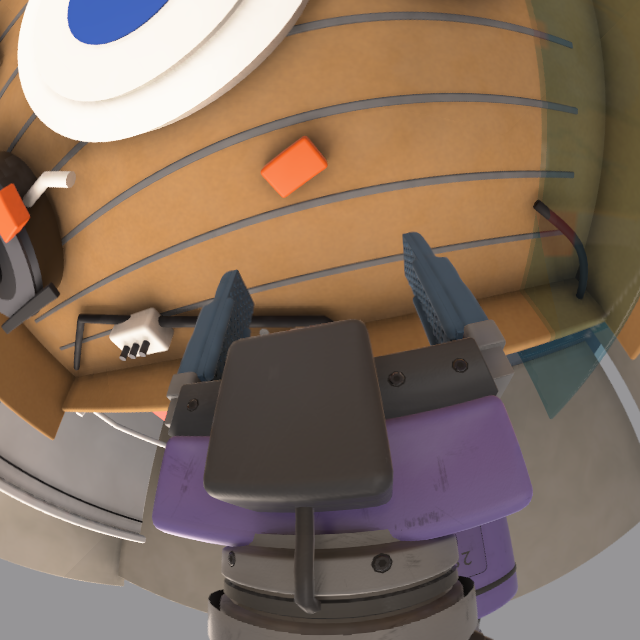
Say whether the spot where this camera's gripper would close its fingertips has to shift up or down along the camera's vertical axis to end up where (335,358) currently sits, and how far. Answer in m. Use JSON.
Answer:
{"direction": "down", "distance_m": 0.036}

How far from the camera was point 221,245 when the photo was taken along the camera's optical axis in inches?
9.74

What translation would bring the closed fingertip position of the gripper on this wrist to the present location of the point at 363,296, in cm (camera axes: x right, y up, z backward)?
(4.6, -0.3, -14.2)

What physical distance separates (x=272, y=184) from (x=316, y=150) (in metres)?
0.043

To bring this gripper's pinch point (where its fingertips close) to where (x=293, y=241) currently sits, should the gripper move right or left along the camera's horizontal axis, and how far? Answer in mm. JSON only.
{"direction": "left", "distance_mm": 26}

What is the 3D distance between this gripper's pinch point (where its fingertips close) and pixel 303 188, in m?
0.102

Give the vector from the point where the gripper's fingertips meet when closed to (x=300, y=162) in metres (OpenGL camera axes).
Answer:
(-0.016, 0.088, -0.024)

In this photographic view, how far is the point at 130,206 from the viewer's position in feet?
0.678

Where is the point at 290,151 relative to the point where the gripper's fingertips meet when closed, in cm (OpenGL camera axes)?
(-2.3, 9.4, -1.8)

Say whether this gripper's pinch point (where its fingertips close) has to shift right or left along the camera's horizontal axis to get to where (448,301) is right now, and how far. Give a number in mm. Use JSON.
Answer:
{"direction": "right", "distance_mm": 47}

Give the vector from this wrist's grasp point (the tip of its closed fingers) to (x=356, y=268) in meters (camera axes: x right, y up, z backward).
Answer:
(0.035, 0.023, -0.114)

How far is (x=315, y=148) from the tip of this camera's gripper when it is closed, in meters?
0.100

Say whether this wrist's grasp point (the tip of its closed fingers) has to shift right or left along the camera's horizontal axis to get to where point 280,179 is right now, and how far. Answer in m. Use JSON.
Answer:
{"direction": "left", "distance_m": 0.032}

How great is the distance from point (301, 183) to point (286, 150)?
0.095ft

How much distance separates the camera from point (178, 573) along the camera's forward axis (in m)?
1.154

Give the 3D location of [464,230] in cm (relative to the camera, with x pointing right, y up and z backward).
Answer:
(14.6, 9.0, -24.0)

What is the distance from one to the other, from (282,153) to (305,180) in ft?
0.091

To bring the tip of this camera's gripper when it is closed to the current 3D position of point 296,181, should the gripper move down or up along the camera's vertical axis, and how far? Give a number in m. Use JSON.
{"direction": "up", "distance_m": 0.077}

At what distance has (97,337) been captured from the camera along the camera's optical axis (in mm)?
330

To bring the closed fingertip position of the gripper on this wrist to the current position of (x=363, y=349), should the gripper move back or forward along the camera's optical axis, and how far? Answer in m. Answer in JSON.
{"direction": "back", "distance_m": 0.105}
